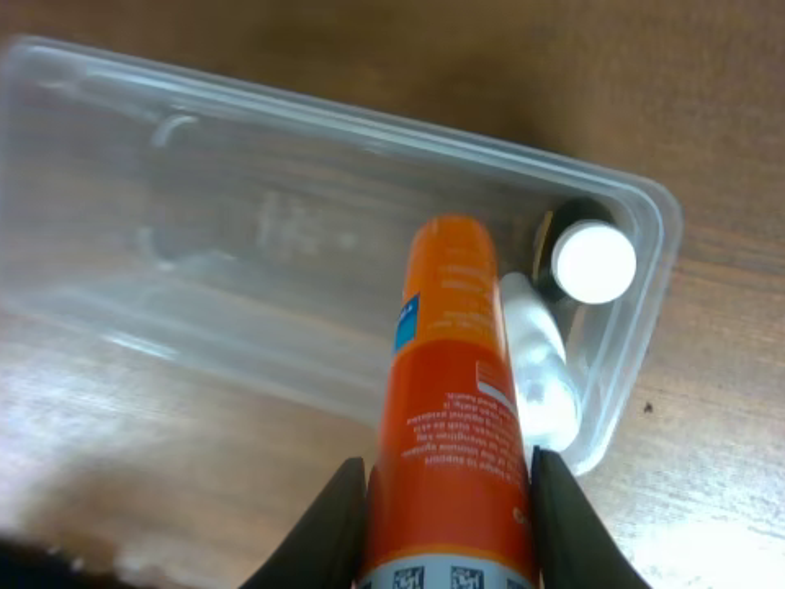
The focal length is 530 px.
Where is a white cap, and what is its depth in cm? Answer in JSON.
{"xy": [592, 260], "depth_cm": 20.6}
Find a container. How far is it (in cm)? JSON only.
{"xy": [210, 203], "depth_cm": 35.2}
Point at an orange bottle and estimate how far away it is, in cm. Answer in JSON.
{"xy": [450, 534], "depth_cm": 6.8}
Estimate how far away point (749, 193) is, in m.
0.298
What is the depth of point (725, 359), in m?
0.313
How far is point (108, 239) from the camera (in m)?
0.369
